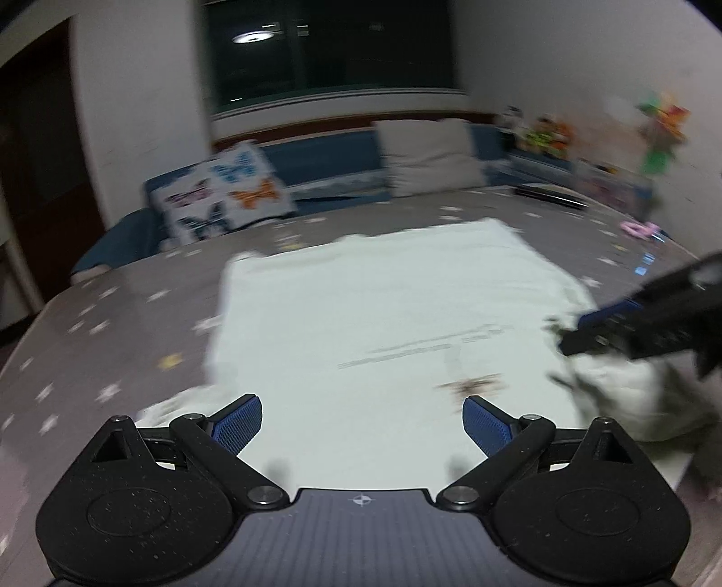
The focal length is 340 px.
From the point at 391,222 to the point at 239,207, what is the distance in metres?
1.17

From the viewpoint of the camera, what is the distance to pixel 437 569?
40 millimetres

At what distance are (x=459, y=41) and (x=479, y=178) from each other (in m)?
1.58

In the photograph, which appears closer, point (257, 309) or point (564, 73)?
point (257, 309)

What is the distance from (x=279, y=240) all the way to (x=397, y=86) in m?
2.56

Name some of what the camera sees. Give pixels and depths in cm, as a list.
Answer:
- pale white T-shirt (382, 311): 32.2 cm
- butterfly-print pillow (220, 194): 141.3 cm
- beige cushion (428, 154): 171.1 cm
- brownish motif (474, 384): 23.6 cm

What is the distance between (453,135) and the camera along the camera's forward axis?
172.1 centimetres

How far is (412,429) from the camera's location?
0.21 meters

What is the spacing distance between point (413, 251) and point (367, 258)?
0.06 meters

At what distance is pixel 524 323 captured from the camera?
0.942 feet

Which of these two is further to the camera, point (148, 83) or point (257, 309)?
point (148, 83)

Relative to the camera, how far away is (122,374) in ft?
0.90

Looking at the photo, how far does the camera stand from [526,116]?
1802mm

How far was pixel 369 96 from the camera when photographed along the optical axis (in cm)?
214.5

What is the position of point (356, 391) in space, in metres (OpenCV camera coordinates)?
(-0.007, 0.055, 0.242)

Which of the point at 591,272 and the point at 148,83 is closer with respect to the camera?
the point at 591,272

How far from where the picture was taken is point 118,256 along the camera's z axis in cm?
114.7

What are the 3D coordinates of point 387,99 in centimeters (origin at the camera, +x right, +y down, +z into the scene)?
(17.1, -167.0, 219.5)
